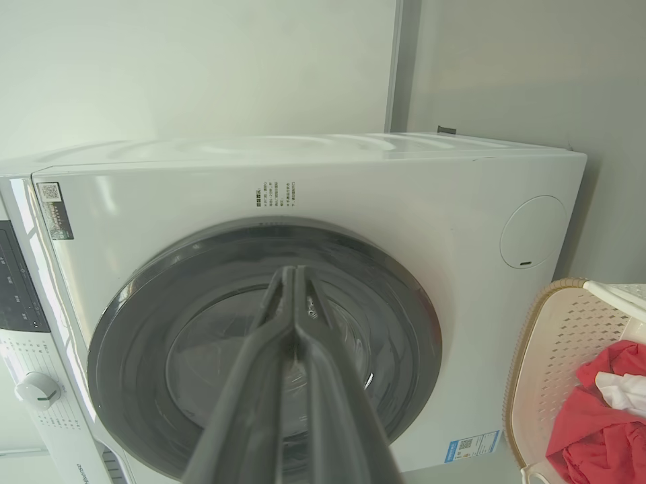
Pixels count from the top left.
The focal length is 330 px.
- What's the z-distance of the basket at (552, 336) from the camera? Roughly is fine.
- 426 mm
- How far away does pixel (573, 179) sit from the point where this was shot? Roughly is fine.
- 468 mm
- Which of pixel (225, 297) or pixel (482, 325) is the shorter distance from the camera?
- Pixel (225, 297)
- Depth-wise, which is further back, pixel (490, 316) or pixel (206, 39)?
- Pixel (206, 39)
